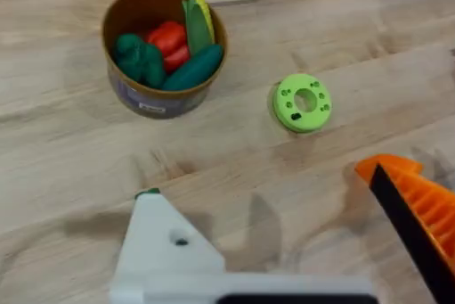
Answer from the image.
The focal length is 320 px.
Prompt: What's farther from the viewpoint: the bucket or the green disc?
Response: green disc

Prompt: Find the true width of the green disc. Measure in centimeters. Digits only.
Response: 8.5

